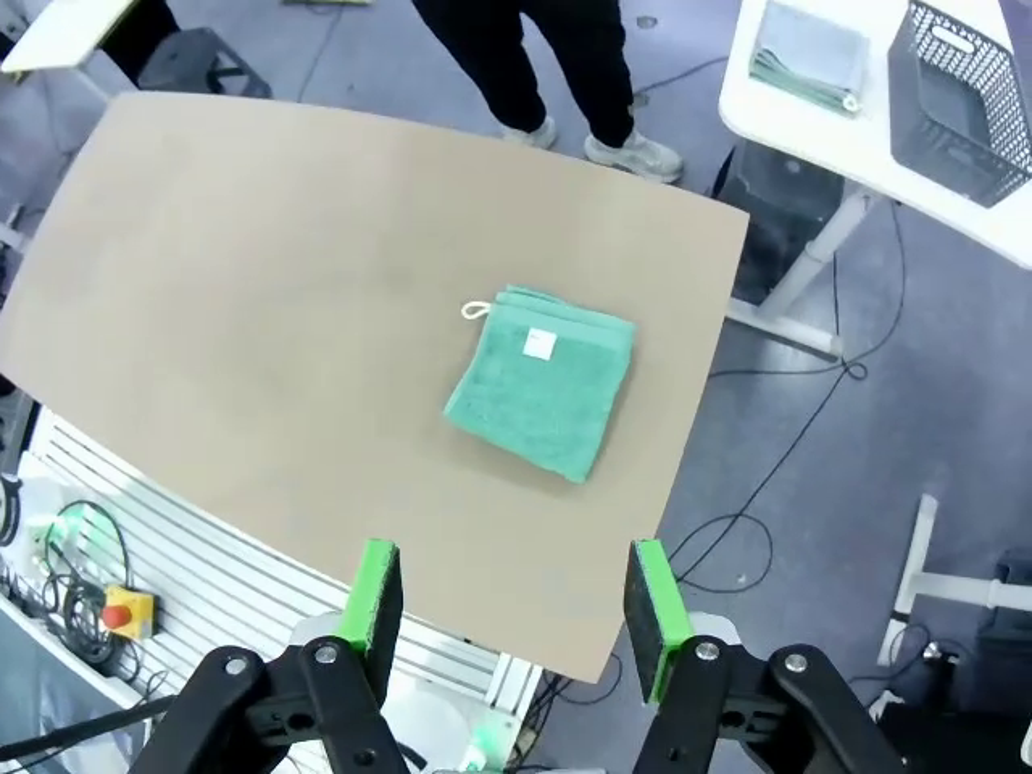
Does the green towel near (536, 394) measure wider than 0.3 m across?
No.
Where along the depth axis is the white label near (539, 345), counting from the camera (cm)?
About 65.1 cm.
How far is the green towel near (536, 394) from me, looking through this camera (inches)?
About 25.0 in.
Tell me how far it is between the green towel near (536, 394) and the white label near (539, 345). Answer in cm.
About 5.7 cm.
